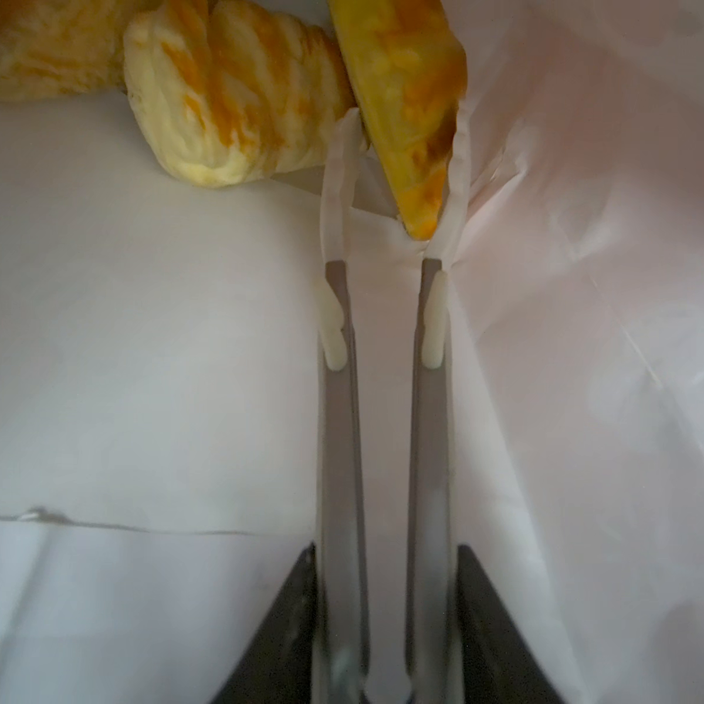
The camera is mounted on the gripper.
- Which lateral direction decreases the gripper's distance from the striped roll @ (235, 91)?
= left
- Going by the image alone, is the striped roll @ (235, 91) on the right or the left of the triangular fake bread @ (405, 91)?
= left
